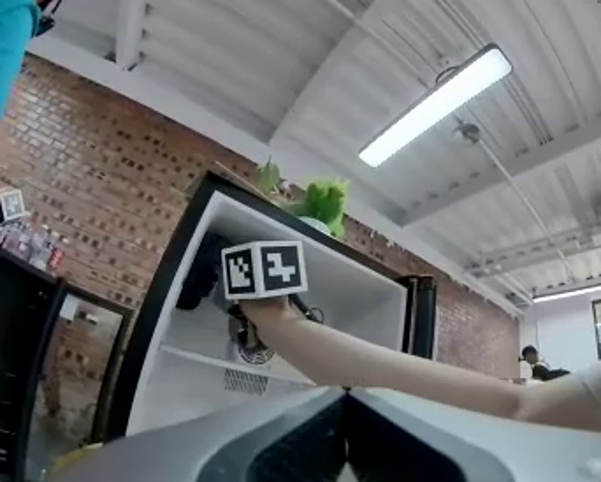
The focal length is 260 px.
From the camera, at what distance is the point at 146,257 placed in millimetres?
1674

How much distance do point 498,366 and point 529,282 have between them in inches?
57.41

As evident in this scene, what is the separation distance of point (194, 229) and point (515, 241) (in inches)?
147.39

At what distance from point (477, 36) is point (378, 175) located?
1529 millimetres

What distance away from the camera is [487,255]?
3.151 meters

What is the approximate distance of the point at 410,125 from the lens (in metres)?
1.560

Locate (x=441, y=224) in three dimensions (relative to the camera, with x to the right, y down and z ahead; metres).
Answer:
(1.681, -0.220, 2.893)

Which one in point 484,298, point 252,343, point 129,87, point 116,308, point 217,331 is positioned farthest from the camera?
point 484,298

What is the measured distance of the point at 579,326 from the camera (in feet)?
8.721

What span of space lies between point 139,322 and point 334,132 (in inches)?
91.83

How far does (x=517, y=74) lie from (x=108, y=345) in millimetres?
3137

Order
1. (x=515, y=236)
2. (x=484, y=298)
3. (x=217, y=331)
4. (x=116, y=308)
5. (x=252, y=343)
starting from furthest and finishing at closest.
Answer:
(x=484, y=298) → (x=515, y=236) → (x=116, y=308) → (x=217, y=331) → (x=252, y=343)

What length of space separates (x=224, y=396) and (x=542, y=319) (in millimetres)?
5104

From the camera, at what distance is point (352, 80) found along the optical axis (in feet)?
5.950

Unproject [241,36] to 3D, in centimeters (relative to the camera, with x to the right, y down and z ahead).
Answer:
(-47.2, -149.6, 171.4)

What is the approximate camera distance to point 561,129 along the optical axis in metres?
1.452

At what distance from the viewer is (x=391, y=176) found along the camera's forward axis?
8.416 feet

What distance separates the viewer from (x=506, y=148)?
5.981 ft

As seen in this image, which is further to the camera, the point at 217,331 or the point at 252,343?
the point at 217,331

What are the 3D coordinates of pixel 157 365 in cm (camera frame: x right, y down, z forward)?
(-25.7, 21.1, 42.0)

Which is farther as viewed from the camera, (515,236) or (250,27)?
(515,236)

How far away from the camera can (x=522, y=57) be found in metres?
1.201

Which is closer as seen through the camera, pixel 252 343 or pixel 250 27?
pixel 252 343
